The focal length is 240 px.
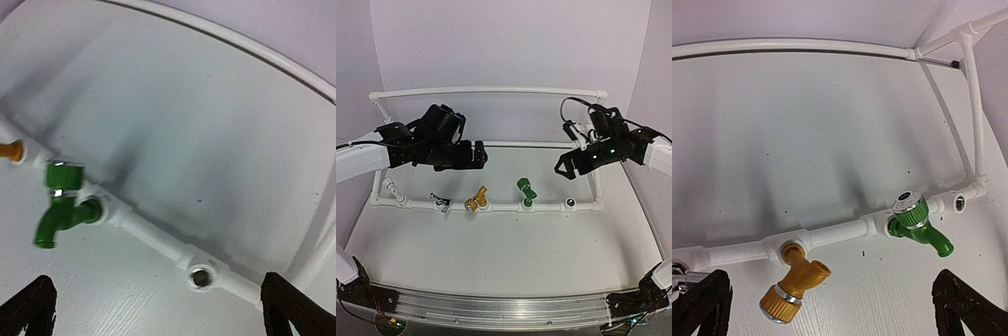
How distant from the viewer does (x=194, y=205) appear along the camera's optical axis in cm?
33.5

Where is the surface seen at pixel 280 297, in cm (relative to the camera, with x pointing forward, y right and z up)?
(7.7, 4.4, -5.0)

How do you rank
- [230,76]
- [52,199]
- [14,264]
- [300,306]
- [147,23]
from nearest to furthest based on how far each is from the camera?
[300,306] → [52,199] → [14,264] → [230,76] → [147,23]

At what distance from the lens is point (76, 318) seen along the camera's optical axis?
28.1 centimetres

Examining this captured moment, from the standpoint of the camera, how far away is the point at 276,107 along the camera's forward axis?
386 millimetres

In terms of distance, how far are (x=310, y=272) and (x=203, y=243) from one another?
0.174 metres

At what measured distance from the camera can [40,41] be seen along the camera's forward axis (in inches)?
17.96

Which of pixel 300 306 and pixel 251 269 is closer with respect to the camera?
pixel 300 306

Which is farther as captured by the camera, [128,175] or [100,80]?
[100,80]

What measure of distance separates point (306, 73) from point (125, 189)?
409mm

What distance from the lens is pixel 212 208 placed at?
1.094 ft

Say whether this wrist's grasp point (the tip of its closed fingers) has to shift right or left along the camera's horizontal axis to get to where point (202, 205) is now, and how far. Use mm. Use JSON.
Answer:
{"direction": "right", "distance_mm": 49}

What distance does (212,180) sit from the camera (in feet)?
1.136

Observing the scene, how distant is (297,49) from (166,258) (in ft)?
1.468

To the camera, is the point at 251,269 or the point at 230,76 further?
the point at 230,76

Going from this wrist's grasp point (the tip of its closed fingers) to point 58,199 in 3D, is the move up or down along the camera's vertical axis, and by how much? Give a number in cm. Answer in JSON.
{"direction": "up", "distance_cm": 2.3}

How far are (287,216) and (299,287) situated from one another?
111mm

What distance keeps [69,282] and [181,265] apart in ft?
0.528

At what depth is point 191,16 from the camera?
17.80 inches

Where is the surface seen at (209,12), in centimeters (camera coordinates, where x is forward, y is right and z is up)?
(43.9, 9.0, 33.3)

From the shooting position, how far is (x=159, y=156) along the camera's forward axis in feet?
1.177

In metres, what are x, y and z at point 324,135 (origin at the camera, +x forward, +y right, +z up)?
(0.369, 0.280, 0.059)

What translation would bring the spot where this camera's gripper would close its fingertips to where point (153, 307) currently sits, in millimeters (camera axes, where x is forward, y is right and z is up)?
(196, -18, -137)

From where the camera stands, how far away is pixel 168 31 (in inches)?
17.62

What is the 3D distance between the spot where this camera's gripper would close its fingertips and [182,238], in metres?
0.232

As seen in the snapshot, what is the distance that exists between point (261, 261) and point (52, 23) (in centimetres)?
66.4

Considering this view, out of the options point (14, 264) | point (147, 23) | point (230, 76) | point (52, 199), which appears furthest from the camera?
point (147, 23)
